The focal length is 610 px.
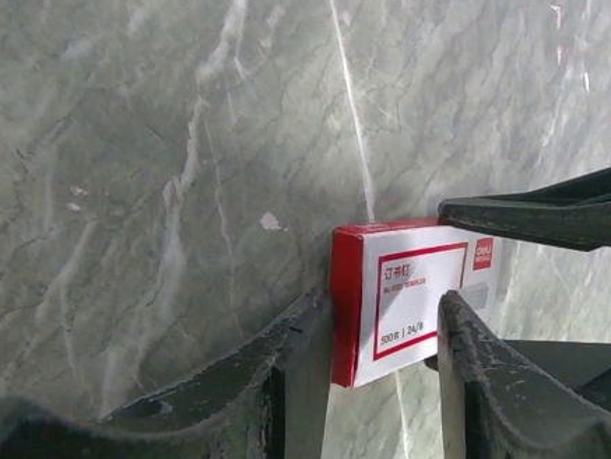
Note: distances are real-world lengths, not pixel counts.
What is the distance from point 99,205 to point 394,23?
0.093m

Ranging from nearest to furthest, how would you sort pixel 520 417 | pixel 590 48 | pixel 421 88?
pixel 520 417 < pixel 421 88 < pixel 590 48

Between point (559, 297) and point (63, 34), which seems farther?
point (559, 297)

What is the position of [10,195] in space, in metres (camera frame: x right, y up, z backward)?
(-0.046, 0.005, -0.105)

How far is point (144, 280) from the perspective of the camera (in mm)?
122

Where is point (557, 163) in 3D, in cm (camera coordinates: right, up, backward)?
(10.7, 2.8, -24.3)

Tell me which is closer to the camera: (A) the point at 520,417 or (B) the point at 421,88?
(A) the point at 520,417

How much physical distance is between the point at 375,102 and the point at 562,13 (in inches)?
4.93

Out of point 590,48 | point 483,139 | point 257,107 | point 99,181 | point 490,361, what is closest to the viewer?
point 490,361

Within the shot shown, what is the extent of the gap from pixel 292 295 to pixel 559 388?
0.254 ft

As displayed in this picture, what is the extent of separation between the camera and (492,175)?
0.680 feet

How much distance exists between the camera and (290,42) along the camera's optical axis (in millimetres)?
140

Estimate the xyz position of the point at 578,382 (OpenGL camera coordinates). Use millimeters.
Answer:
(75, -42, -156)

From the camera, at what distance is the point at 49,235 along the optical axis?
11.0cm

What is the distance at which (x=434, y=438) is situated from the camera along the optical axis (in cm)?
19.7

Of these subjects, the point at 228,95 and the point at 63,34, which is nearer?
the point at 63,34

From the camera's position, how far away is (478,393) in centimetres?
8.0

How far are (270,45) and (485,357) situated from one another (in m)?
0.083

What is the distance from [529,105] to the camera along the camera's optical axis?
8.69 inches

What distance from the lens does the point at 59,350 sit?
11.3 cm

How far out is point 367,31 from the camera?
156mm

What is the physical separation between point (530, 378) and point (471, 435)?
2.3cm

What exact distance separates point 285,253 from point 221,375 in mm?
55
